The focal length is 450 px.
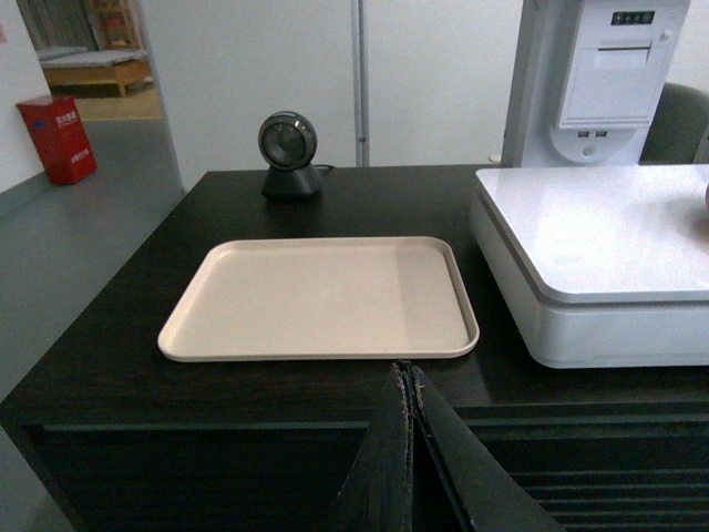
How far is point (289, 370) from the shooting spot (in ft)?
1.306

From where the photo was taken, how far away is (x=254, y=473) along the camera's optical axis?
0.392 metres

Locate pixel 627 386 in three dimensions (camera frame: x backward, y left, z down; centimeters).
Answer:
(-36.7, -21.8, 9.2)

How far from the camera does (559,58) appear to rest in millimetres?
551

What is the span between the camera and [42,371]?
0.404 m

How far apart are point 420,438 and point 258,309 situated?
0.410 m

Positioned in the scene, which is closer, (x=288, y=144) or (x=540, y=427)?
(x=540, y=427)

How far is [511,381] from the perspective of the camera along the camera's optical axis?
0.375m

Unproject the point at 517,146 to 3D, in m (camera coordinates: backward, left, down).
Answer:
(-0.648, -0.223, -0.189)

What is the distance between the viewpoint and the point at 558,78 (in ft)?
1.837

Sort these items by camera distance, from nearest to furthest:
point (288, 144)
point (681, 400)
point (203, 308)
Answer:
point (681, 400)
point (203, 308)
point (288, 144)

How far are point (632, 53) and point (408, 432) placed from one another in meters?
0.625

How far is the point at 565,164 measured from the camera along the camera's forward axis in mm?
634

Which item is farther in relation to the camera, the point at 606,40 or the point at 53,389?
the point at 606,40

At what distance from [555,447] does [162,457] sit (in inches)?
13.36

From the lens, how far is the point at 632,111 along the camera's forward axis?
0.567 m

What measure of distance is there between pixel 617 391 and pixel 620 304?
0.252ft

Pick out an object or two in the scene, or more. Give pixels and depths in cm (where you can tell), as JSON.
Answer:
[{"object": "scale", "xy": [598, 238]}, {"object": "round black scanner", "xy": [288, 150], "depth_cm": 70.0}, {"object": "flat beige tray", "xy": [222, 321], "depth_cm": 45.5}]
